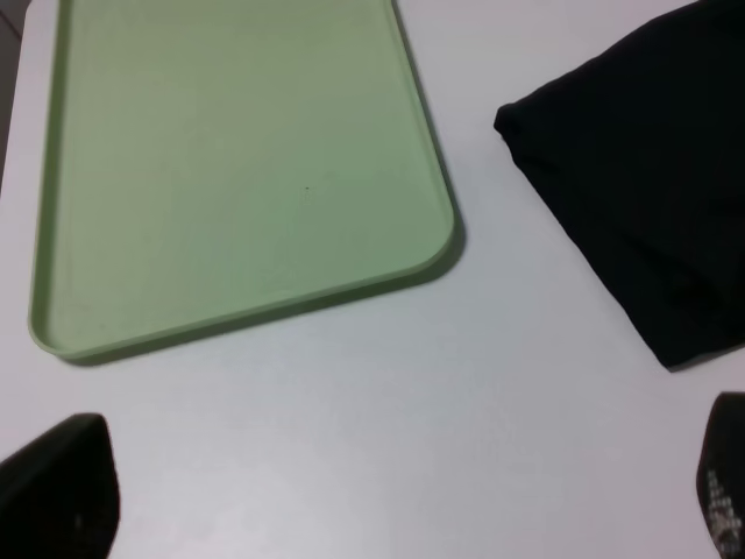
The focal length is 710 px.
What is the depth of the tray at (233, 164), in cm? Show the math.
Real span ≈ 27.7 cm
Opposite edges: (42, 182), (448, 182)
Span in pixels = 448 − 42 = 406 px
Distance = focal length × real span ÷ span in pixels = 710 × 27.7 ÷ 406 = 48.4 cm
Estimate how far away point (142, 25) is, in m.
0.566
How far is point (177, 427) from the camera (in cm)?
39.1
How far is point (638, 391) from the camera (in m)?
0.359
